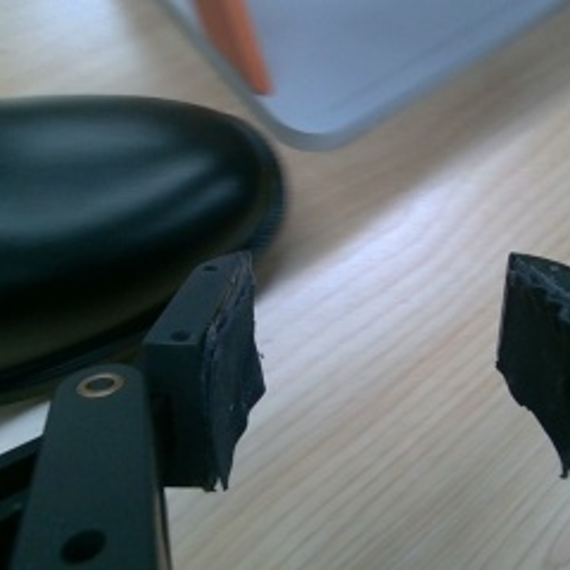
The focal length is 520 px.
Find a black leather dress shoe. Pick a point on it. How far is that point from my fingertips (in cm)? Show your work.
Where the fingertips would meet: pixel (374, 294), depth ≈ 11.2 cm
Black leather dress shoe: pixel (29, 214), depth ≈ 14.5 cm
Forward = object depth - fingertip depth = 14.5 - 11.2 = 3.3 cm
Right of the fingertips ≈ -9.4 cm
Down from the fingertips ≈ -2.2 cm
Total distance = √(forward² + right² + down²) = √(3.3² + (-9.4)² + (-2.2)²) = 10.2 cm
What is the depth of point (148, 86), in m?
0.214
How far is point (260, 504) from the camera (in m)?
0.165
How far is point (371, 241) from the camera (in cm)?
20.4
